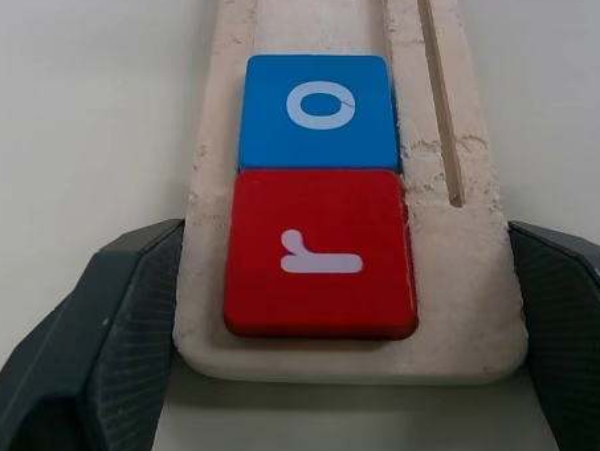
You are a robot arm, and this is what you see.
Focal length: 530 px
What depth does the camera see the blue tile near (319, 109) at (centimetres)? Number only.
10.4
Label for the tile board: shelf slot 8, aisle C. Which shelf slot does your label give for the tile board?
The label gives shelf slot 8.
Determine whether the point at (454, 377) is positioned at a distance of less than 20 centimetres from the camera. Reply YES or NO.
YES
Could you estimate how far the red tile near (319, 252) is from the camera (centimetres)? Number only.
8.7
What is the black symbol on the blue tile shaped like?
The symbol is white, and it's an oval ring
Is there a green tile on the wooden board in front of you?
No, there is no green tile on the board.
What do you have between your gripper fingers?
A pale wooden tray or board
